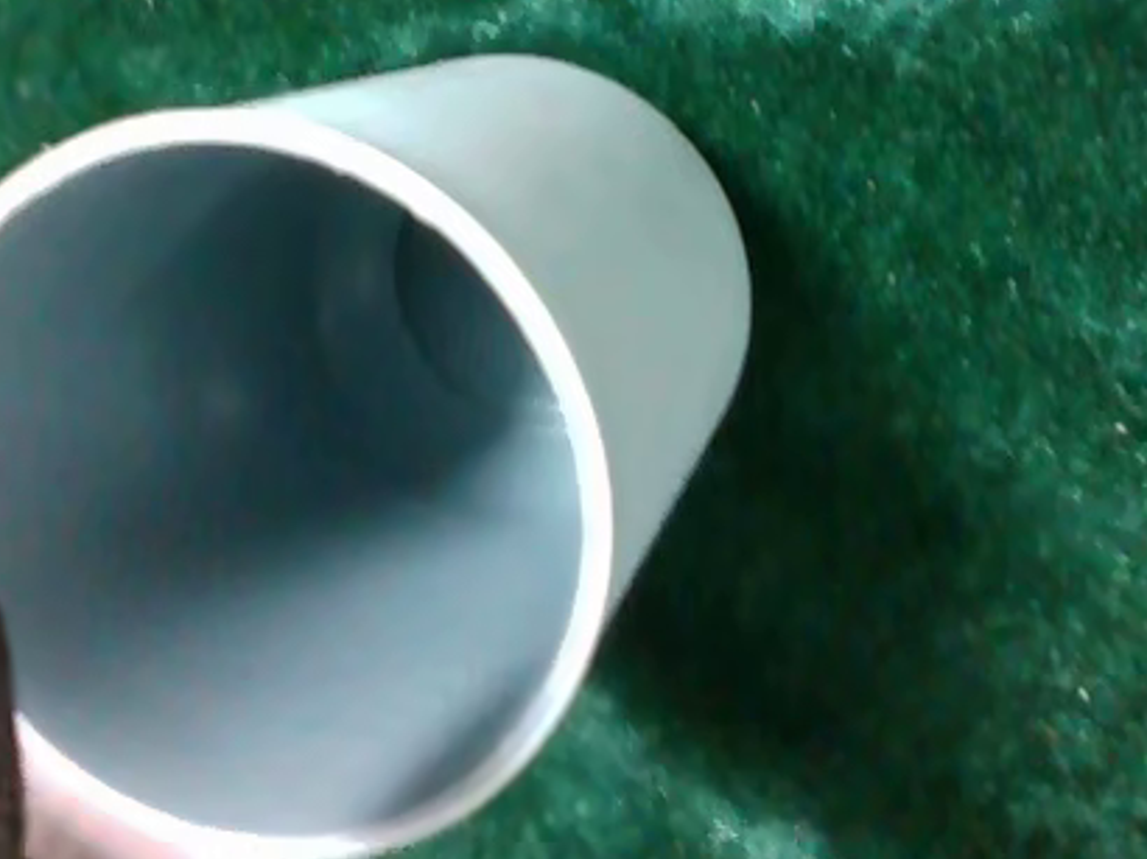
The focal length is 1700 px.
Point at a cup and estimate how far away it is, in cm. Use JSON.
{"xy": [283, 488], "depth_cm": 22.8}
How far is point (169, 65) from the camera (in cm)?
26.5
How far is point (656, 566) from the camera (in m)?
0.265
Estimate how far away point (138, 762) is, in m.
0.174
